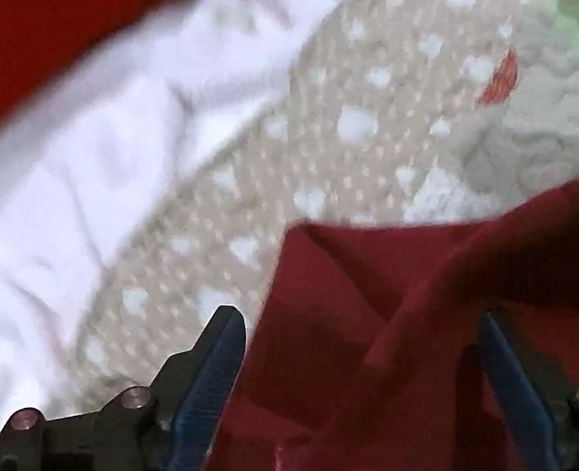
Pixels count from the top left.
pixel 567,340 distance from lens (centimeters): 11.6
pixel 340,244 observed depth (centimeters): 15.3
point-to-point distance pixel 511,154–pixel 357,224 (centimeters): 7.4
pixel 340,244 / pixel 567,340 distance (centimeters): 9.1
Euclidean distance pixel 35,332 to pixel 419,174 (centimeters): 19.9
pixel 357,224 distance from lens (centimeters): 16.1
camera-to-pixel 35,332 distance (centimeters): 17.8
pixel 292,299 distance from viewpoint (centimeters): 14.7
